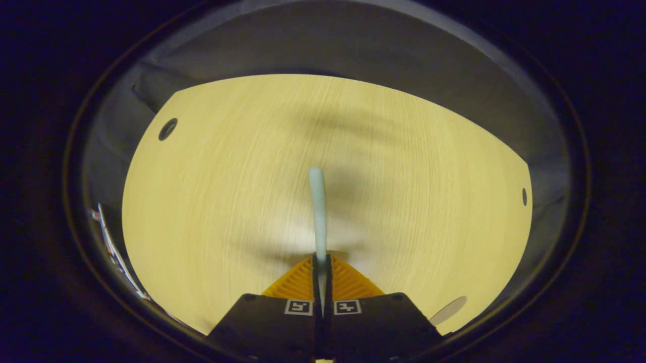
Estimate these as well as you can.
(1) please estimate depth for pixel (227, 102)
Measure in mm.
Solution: It's roughly 193 millimeters from the lens.
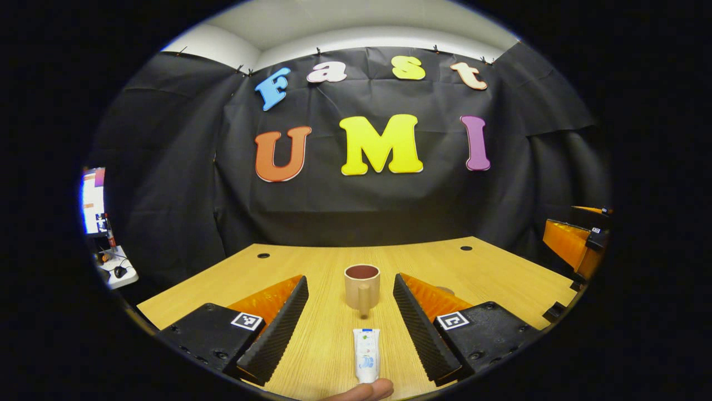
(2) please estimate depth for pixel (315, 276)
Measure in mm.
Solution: It's roughly 460 millimeters from the lens.
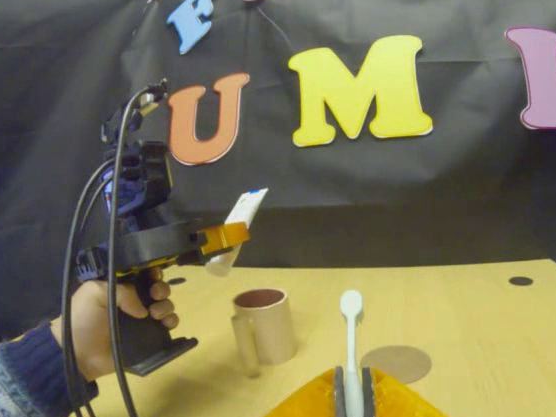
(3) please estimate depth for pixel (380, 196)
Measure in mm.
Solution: It's roughly 730 millimeters from the lens.
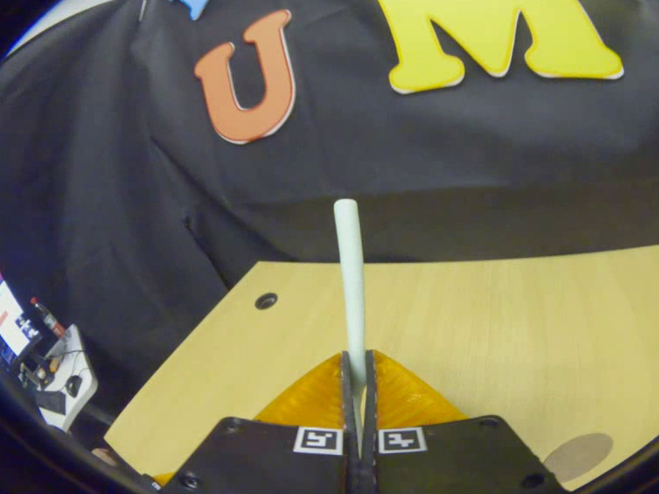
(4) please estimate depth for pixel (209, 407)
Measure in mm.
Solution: It's roughly 420 millimeters from the lens.
